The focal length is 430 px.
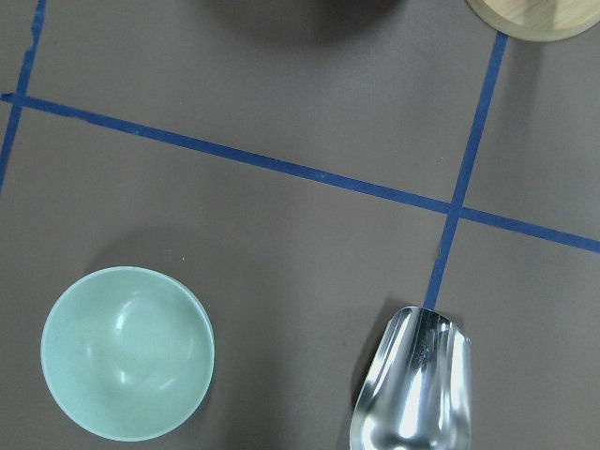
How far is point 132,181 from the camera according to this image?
387mm

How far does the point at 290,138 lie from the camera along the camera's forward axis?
1.252ft

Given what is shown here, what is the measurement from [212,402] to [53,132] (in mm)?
282

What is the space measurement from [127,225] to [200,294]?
0.090 meters

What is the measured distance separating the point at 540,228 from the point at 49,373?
42.1 cm

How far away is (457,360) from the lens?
1.191 feet

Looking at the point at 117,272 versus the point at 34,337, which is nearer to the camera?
the point at 117,272

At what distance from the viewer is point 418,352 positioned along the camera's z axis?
1.181ft

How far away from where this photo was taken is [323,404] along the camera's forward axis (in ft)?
1.261

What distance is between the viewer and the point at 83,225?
0.389m

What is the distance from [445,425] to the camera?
35.6 cm

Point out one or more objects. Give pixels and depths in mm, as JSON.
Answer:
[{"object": "bowl", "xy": [126, 352], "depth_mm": 379}, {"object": "wooden stand", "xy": [534, 18], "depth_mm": 362}, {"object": "metal scoop", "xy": [412, 390], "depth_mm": 356}]

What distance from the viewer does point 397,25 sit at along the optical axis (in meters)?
0.377

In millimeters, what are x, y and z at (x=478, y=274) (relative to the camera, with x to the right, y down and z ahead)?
(155, 44, 378)

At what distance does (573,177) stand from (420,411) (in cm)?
23.8

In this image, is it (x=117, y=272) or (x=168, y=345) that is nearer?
(x=117, y=272)

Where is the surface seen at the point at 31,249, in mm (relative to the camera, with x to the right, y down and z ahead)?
(-244, 24, 391)
